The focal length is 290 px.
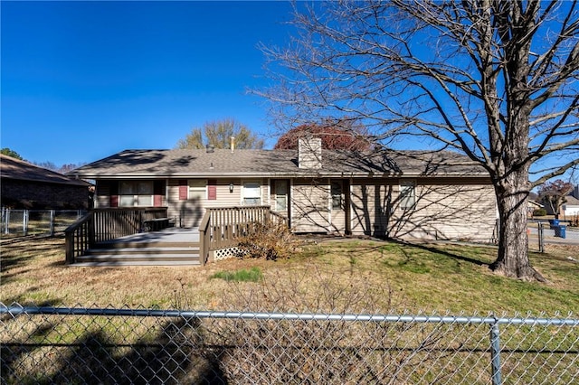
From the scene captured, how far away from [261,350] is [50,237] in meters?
14.8

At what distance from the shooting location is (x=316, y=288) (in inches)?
221

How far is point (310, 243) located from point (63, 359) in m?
8.65

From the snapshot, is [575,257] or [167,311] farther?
[575,257]

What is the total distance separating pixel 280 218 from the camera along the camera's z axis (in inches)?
415

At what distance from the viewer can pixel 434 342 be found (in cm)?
290

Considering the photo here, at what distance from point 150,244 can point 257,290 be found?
251 inches

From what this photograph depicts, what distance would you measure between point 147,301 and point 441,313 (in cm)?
485

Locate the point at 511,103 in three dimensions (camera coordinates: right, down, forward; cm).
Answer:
(516, -207, 675)

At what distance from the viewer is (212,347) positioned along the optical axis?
2.89 metres

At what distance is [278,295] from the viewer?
2.89m

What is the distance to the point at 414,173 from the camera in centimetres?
1284

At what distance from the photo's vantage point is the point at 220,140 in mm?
34844

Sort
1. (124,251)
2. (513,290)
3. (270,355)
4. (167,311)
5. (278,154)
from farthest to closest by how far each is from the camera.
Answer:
1. (278,154)
2. (124,251)
3. (513,290)
4. (270,355)
5. (167,311)

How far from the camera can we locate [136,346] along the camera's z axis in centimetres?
317

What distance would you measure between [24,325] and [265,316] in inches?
159

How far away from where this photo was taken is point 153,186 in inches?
528

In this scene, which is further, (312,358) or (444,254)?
(444,254)

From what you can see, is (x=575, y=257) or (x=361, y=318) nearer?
(x=361, y=318)

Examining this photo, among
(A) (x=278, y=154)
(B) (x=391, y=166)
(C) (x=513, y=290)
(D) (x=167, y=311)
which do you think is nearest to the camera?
(D) (x=167, y=311)

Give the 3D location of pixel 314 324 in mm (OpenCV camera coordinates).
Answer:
(217, 1157, 2533)

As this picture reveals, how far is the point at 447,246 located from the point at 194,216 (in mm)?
10788

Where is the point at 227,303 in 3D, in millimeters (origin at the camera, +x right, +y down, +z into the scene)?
(-624, 1117, 2924)
